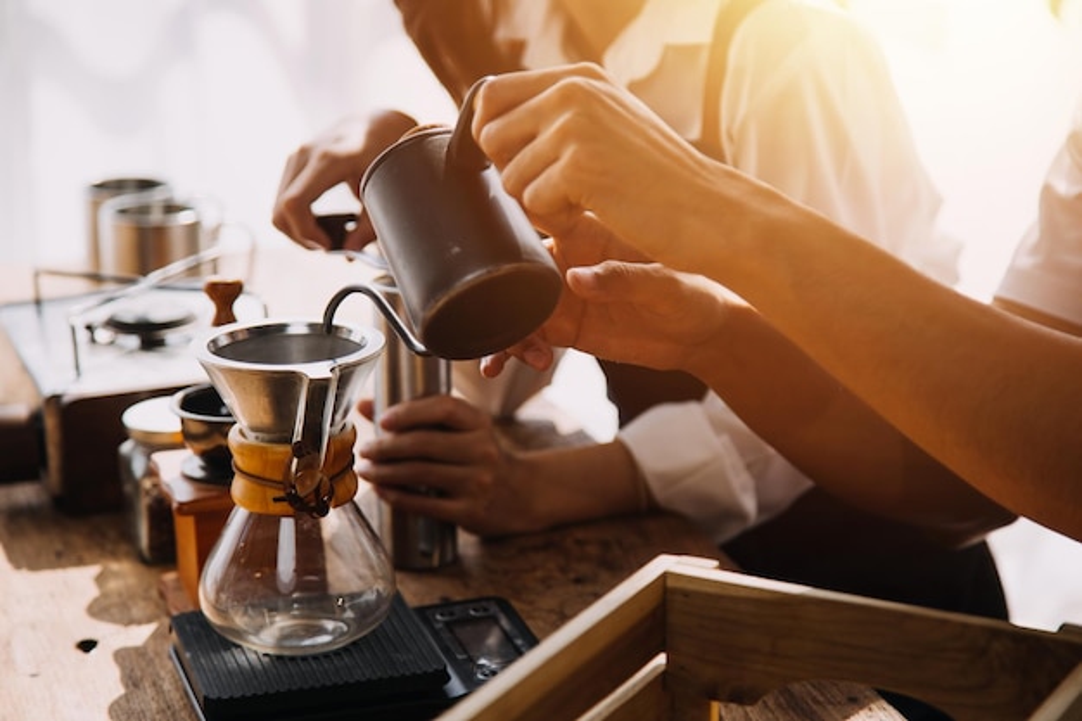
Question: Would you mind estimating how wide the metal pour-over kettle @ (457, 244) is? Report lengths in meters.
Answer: 0.081 m or so.

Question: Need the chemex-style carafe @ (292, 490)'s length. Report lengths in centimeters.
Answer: It's about 20.0 cm long.

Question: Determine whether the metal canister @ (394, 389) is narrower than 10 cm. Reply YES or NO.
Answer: YES

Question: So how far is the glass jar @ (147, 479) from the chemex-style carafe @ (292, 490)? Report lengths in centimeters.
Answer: Estimated: 24.7 cm.

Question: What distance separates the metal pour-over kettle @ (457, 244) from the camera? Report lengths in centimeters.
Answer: Approximately 115.5 cm.

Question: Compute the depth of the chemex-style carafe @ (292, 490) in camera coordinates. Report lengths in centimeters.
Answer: Its depth is about 124.6 cm.

